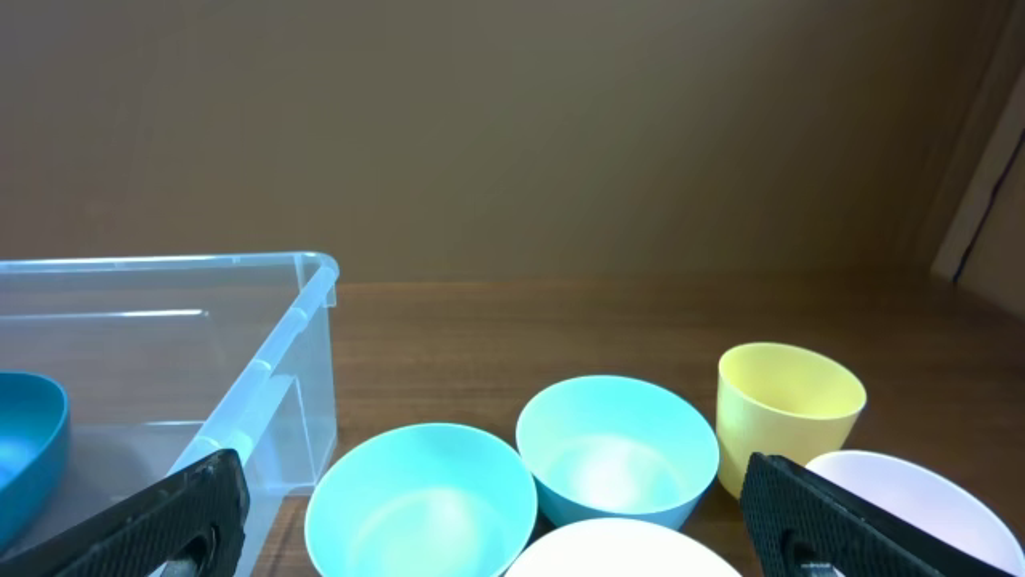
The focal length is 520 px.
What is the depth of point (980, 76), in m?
0.570
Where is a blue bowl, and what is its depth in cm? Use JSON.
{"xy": [422, 510], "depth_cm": 31.7}
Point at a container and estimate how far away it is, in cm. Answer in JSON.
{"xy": [180, 342], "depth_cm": 36.1}
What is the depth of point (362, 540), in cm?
29.5
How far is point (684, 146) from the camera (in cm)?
58.6
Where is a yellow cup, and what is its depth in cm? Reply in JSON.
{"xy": [791, 395], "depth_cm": 33.8}
